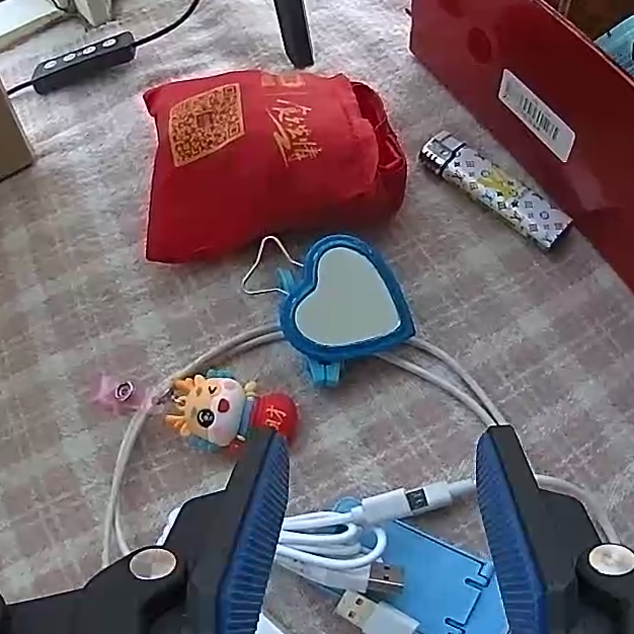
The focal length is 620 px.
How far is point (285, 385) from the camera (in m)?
0.247
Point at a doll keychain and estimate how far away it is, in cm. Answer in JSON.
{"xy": [217, 409], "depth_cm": 22.0}
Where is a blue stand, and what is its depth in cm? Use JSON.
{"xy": [445, 597], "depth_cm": 20.1}
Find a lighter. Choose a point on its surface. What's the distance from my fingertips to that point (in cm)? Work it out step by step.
Where the fingertips would meet: at (382, 441), depth ≈ 13.1 cm
Lighter: at (495, 191), depth ≈ 29.0 cm
Forward = object depth - fingertip depth = 29.0 - 13.1 = 15.9 cm
Right of the fingertips ≈ 5.3 cm
Down from the fingertips ≈ -7.6 cm
Total distance = √(forward² + right² + down²) = √(15.9² + 5.3² + (-7.6)²) = 18.4 cm
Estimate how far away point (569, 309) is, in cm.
27.0
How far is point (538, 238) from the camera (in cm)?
28.0
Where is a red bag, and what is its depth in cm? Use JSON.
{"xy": [262, 161], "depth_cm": 25.5}
